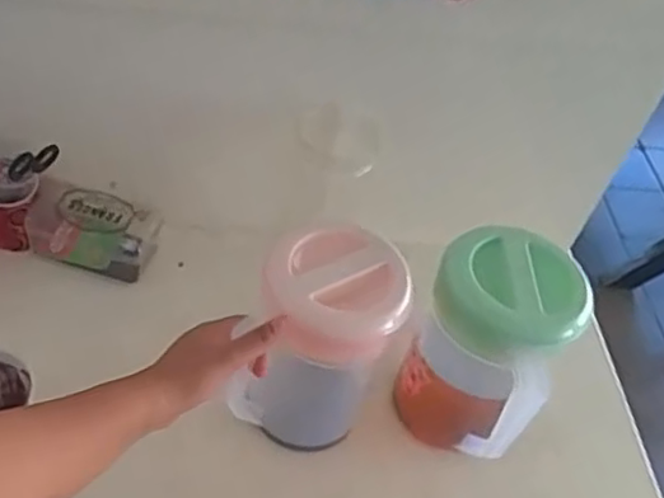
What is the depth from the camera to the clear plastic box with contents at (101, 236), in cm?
90.2
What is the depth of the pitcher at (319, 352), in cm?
69.9
